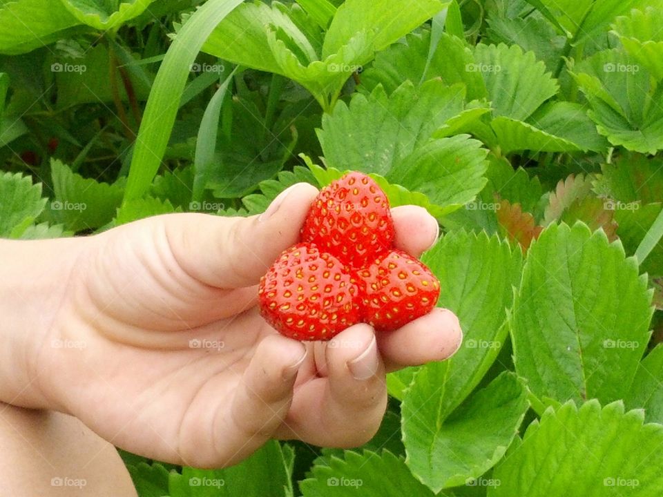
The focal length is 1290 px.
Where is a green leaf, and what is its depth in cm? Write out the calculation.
Position in the image: (579, 317)
Endpoints: (579, 223), (579, 400)
Apparent size = 400 - 223 = 177 px
Actual size ≈ 5.7 cm
Depth = focal length × actual size / apparent size = 1290 × 5.7 / 177 = 41.5 cm
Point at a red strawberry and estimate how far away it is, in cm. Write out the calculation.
Position in the image: (309, 295)
Endpoints: (264, 275), (360, 317)
Apparent size = √((360 - 264)² + (317 - 275)²) = 105 px
Actual size ≈ 3.1 cm
Depth = focal length × actual size / apparent size = 1290 × 3.1 / 105 = 38.1 cm
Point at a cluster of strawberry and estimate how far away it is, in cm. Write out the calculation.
Position in the image: (345, 269)
Endpoints: (273, 326), (394, 230)
Apparent size = √((394 - 273)² + (326 - 230)²) = 154 px
Actual size ≈ 4.6 cm
Depth = focal length × actual size / apparent size = 1290 × 4.6 / 154 = 38.5 cm
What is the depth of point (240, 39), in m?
0.498
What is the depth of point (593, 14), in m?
0.525
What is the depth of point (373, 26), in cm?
48.1
